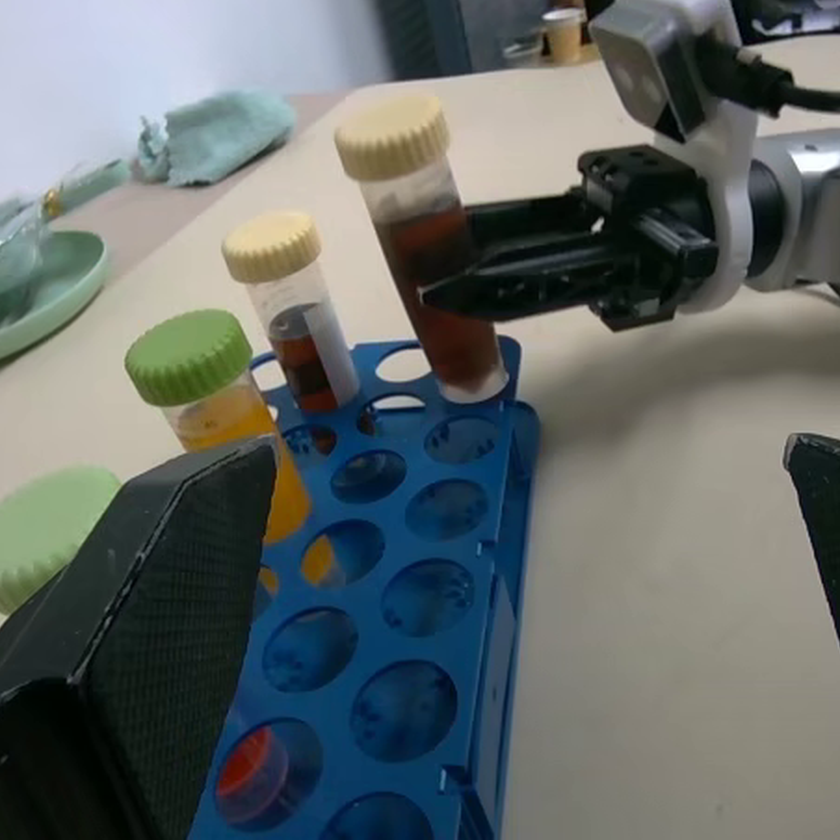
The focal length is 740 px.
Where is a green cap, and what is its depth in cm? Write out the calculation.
Location: (197, 352)
Opposite edges: (134, 385), (242, 331)
Span in pixels = sqrt((242 - 134)**2 + (385 - 331)**2) = 121 px
Actual span ~ 3.2 cm
Depth = focal length * actual span / span in pixels = 740 * 3.2 / 121 = 19.6 cm
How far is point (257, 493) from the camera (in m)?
0.092
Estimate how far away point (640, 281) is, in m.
0.261
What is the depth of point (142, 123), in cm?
83.7
